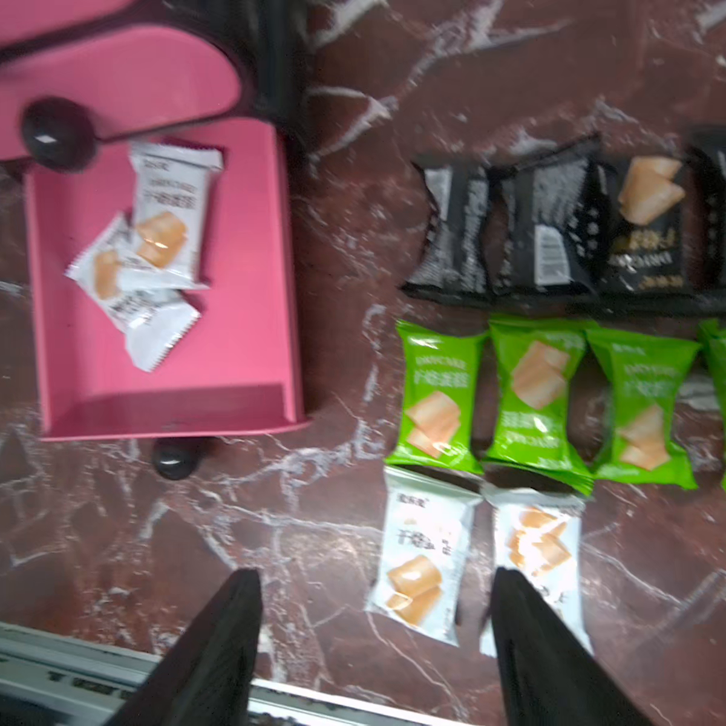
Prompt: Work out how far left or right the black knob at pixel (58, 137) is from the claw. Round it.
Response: Left by 0.14 m

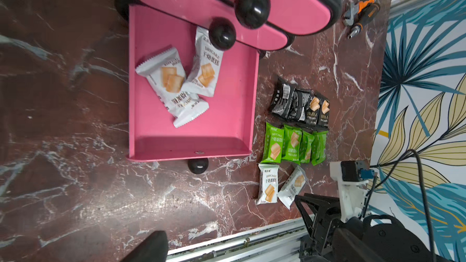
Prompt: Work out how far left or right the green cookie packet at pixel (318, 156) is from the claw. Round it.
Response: Right by 0.17 m

